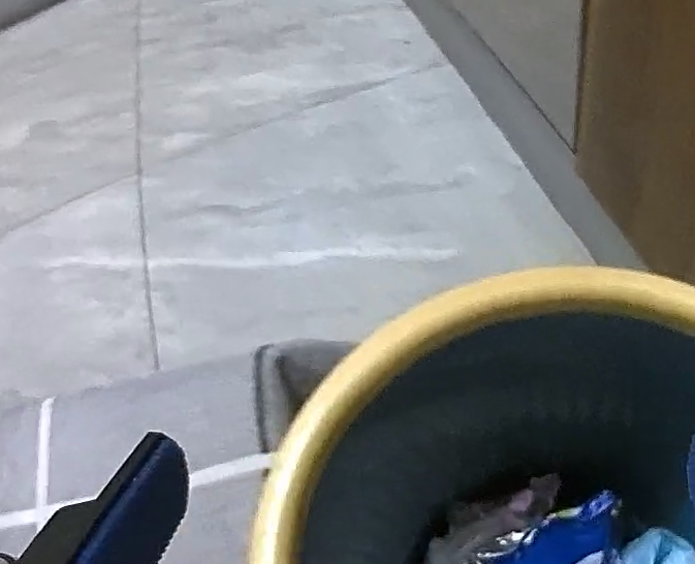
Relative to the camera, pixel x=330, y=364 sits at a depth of 34.2 cm.
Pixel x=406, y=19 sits 91.3 cm from the camera.
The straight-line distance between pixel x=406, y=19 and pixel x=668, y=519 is 79.9 cm.
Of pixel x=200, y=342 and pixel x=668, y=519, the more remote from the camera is pixel x=200, y=342.
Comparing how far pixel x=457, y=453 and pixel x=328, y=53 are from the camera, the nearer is pixel x=457, y=453.
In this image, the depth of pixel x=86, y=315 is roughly 68.9 cm.
